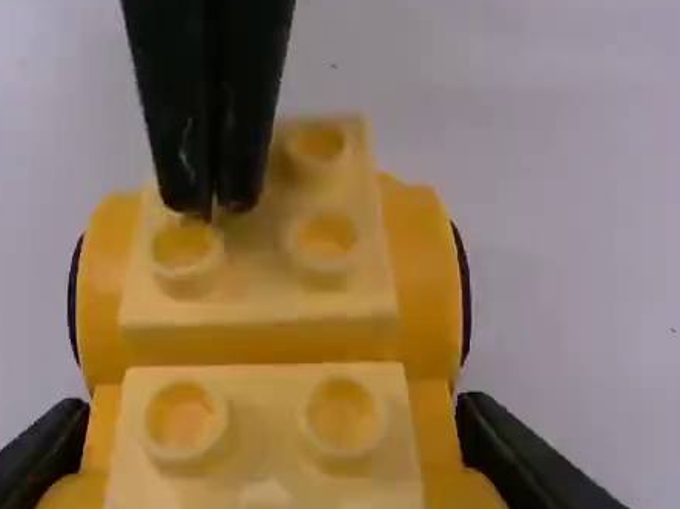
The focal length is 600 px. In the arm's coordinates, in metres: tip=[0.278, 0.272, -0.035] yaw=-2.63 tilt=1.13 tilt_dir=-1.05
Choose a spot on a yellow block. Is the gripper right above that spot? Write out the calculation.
Yellow block: pixel (258, 468)
Where the gripper would land: (279, 431)
Error right in the image ≈ -0.002 m
Error up in the image ≈ -0.014 m
Image right, in the arm's axes = (cos(yaw), sin(yaw)) = (cos(-2.63), sin(-2.63)) = (-0.872, -0.490)
Image up, in the arm's axes = (-sin(yaw), cos(yaw)) = (0.490, -0.872)
Move = error right × image right + error up × image up = -0.002 × (-0.872, -0.490) + (-0.014) × (0.490, -0.872) = (-0.005, 0.013) m
Goal = tip + move = (0.278, 0.272) + (-0.005, 0.013) = (0.273, 0.285) m
Length of the move = √((-0.005)² + 0.013²) = 0.014 m
Lined up (within 0.02 m)? 0.014 < 0.02, so yes
